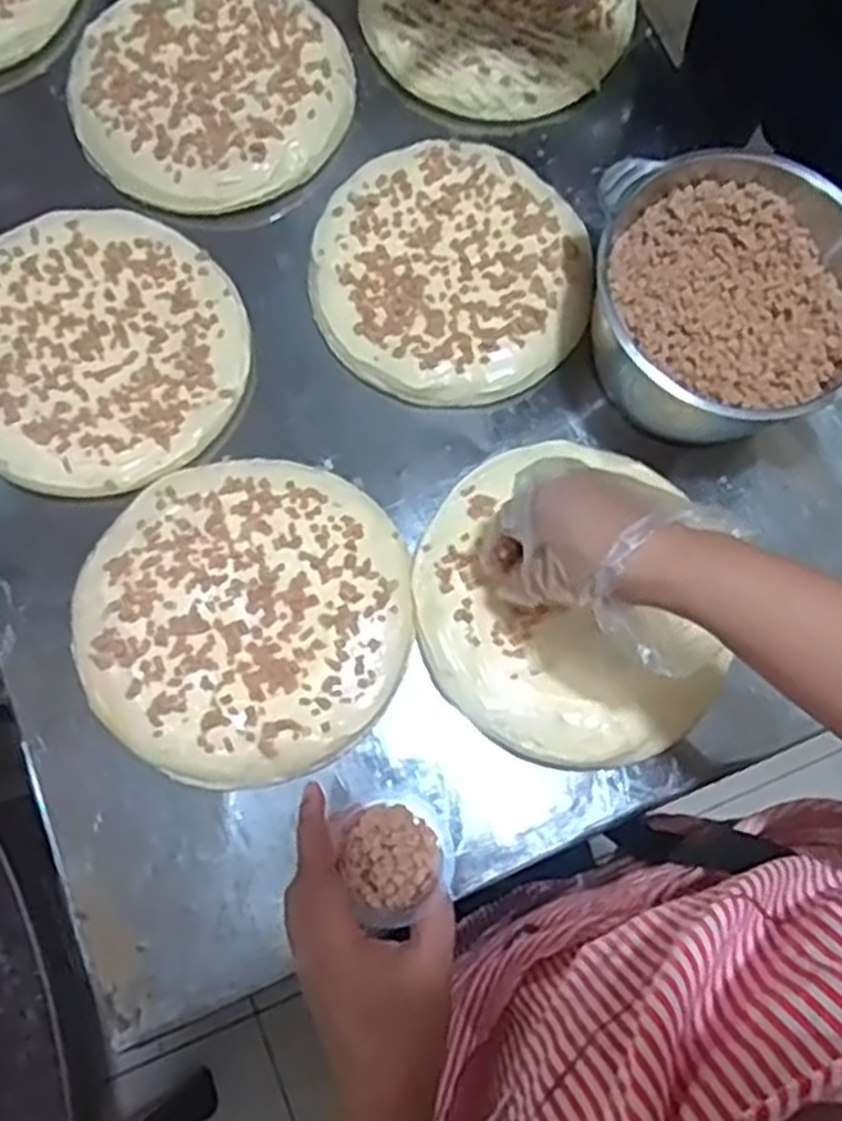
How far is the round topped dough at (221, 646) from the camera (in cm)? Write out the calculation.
Endpoints: (71, 624), (413, 624)
Actual size ~ 20.8 cm
Size in pixels = 413 - 71 = 342 px
Focal length ~ 880 px
Depth = focal length * actual size / size in pixels = 880 * 20.8 / 342 = 53.5 cm
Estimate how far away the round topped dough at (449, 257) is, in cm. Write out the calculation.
Endpoints: (308, 273), (592, 273)
Actual size ~ 19.6 cm
Size in pixels = 592 - 308 = 284 px
Depth = focal length * actual size / size in pixels = 880 * 19.6 / 284 = 60.7 cm
